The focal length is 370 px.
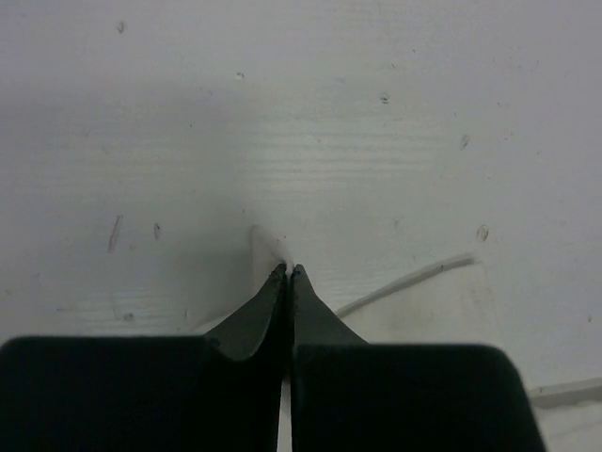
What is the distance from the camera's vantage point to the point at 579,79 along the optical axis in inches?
6.92

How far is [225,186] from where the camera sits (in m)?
0.15

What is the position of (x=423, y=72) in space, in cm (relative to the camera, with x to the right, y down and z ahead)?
(5.1, -6.8, 15.9)

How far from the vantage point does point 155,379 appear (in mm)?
32

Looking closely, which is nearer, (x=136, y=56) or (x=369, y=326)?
(x=136, y=56)

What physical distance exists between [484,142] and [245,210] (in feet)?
0.38

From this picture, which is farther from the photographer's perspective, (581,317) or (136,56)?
(581,317)

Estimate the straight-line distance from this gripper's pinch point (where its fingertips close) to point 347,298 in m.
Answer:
0.04

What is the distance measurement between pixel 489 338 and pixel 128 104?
0.20 metres

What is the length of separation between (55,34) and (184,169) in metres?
0.06

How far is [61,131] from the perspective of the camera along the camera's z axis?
0.437ft

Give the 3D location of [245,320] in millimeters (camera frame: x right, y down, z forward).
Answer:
(-16, 23, 92)

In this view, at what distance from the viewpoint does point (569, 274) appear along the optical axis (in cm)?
19.6

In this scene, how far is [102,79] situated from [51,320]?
9.6 cm

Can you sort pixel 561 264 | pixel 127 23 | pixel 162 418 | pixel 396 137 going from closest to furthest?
pixel 162 418 → pixel 127 23 → pixel 396 137 → pixel 561 264

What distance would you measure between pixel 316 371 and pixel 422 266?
15.3 centimetres

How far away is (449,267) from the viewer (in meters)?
0.18

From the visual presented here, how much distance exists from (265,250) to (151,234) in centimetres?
4.6

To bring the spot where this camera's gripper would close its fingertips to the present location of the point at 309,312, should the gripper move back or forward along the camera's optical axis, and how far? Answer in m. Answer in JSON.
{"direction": "back", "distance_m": 0.049}

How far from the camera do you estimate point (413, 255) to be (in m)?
0.17

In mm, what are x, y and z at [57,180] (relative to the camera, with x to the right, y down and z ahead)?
(-93, -18, 136)

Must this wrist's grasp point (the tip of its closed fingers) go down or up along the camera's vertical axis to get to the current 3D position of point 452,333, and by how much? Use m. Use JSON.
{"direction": "down", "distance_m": 0.029}

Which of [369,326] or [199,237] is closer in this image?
[199,237]

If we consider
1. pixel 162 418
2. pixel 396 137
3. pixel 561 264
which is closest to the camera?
pixel 162 418

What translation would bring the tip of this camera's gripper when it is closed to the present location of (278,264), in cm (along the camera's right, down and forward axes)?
(-0.4, -0.9, 1.2)

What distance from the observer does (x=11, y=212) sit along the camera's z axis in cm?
13.4

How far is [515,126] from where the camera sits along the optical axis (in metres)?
0.17
